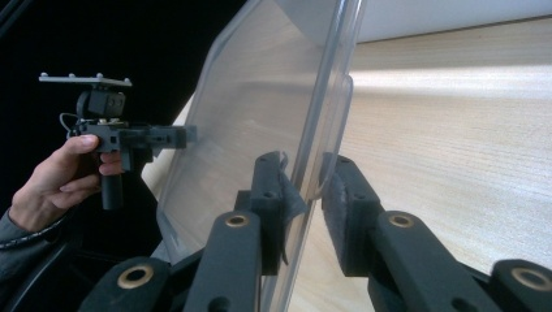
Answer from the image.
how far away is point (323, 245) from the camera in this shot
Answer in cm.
about 17cm
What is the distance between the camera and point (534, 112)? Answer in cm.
about 13cm
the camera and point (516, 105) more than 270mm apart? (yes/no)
no
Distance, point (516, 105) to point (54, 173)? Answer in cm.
about 42cm
